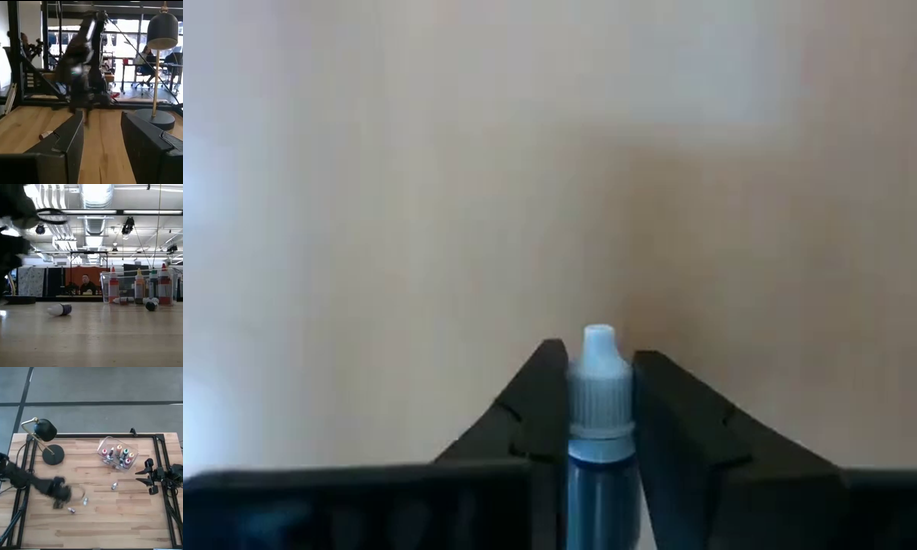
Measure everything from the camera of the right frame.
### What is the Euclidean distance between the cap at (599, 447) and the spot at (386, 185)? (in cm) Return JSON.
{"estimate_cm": 7.9}

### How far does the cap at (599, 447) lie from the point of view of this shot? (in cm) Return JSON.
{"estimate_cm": 8.5}

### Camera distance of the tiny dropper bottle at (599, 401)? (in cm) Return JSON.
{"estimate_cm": 8.6}

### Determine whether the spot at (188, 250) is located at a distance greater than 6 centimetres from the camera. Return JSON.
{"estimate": true}

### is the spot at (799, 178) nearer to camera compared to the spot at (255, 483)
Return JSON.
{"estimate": false}

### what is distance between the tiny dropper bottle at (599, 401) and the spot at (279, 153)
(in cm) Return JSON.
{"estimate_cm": 10.0}

